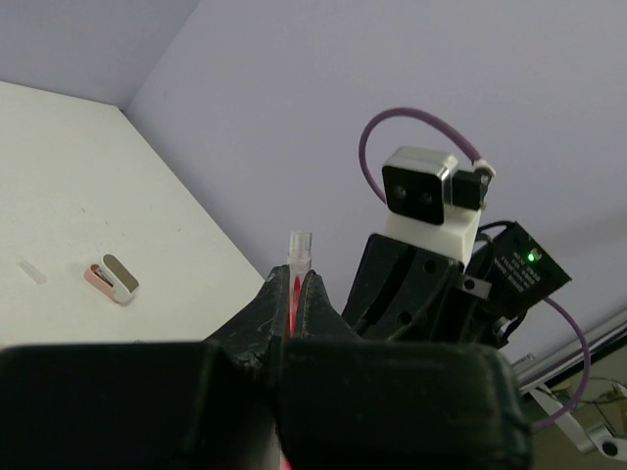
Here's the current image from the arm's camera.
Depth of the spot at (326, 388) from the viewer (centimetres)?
3.2 cm or so.
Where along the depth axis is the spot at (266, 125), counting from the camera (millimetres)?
The depth is 808 mm.
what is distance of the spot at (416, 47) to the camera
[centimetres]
The depth is 69.8 cm.
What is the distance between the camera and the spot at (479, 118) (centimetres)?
I'd estimate 68.6 cm.
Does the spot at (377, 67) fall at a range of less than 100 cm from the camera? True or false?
True
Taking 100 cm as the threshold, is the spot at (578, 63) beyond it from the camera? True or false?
False
